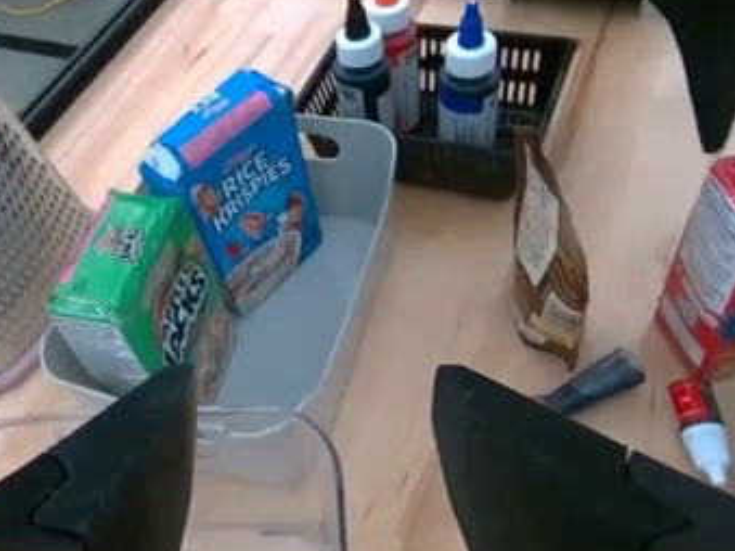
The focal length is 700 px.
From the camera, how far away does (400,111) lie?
476 millimetres

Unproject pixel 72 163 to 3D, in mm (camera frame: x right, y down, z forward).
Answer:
(-233, -89, 528)

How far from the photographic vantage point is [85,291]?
28.5 centimetres

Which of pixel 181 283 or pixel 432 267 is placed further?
pixel 432 267

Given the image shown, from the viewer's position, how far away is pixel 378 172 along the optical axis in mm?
419

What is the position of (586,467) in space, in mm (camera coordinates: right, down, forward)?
(22, 19, 75)

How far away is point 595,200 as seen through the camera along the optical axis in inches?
17.97

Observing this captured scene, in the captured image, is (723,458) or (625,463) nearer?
(625,463)

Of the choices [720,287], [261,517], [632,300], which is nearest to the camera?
[720,287]

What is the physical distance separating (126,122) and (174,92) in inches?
1.89

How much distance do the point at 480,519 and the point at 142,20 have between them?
646 millimetres

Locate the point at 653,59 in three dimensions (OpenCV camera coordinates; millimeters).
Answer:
(198, -152, 531)

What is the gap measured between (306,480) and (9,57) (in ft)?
7.36

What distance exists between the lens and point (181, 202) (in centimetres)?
32.2

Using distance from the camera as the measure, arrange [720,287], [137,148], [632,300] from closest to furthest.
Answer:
[720,287] → [632,300] → [137,148]

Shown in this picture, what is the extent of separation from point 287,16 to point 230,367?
0.35 meters

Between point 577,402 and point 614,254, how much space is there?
10.7 centimetres

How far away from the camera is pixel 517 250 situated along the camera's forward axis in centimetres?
38.4

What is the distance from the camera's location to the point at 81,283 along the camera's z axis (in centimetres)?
28.6

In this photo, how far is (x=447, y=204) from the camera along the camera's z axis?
463 mm

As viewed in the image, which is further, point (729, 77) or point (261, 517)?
point (261, 517)

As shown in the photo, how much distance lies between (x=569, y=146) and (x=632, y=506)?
44.6cm

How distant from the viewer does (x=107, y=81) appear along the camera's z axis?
0.58 m
